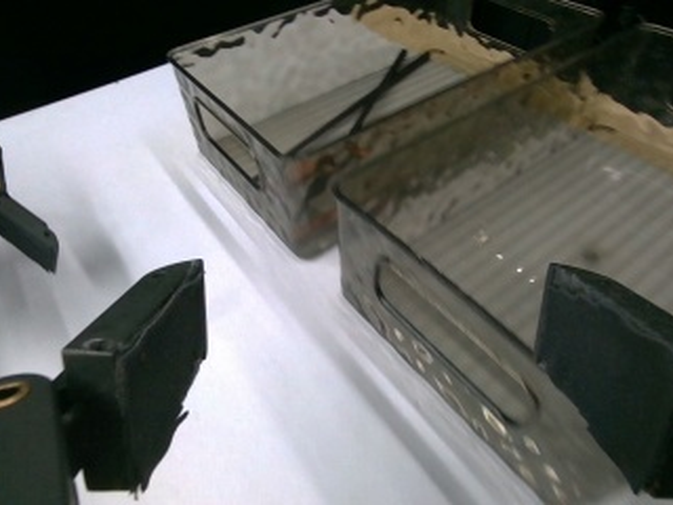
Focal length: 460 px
- Looking at this photo, what's the depth of the spot at pixel (287, 97)?
- About 378 mm
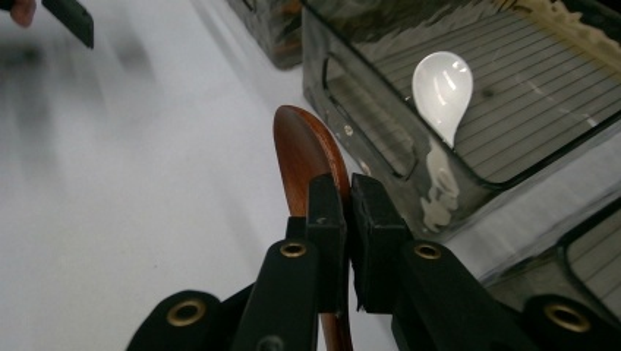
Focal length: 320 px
- Looking at this photo, what's the depth of the spot at pixel (101, 227)?
- About 190 mm
